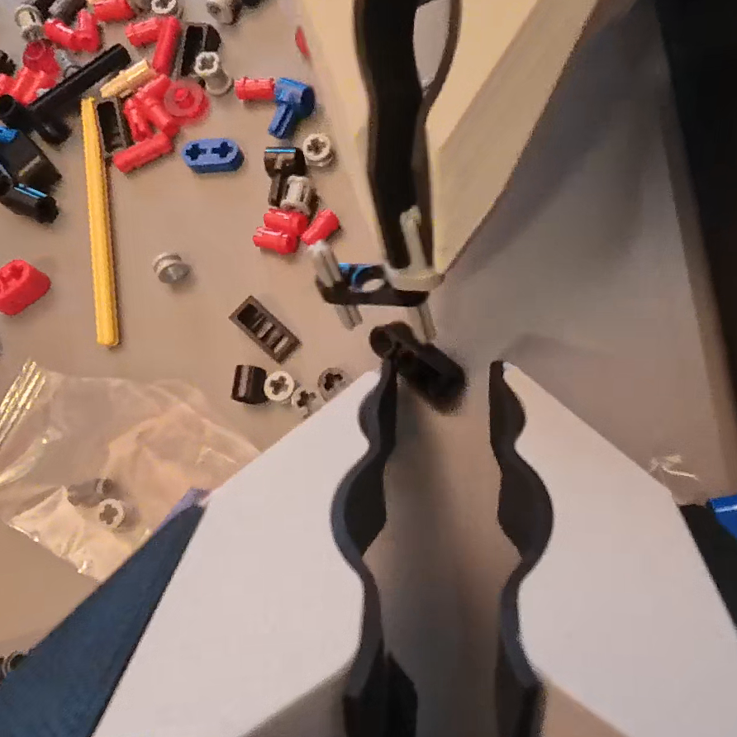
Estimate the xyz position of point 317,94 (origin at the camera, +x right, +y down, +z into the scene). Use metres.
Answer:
(-0.011, -0.070, 0.188)

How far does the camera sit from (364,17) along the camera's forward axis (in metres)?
0.105

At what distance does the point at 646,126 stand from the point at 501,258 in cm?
4.8

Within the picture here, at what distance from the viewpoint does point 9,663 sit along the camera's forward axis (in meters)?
0.153

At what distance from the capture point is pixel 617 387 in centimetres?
14.5

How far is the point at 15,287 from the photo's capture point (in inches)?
7.21

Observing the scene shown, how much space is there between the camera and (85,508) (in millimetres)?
167

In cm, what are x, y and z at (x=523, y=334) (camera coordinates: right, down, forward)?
(3.8, -0.7, 15.5)

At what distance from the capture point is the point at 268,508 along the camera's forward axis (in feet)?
0.308

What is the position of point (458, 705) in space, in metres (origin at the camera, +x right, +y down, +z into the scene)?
(0.020, 0.073, 0.133)

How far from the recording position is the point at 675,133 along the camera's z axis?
16.0 cm

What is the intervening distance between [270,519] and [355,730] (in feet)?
0.104

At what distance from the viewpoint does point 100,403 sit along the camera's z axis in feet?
0.562

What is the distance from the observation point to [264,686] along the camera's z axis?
0.222 ft
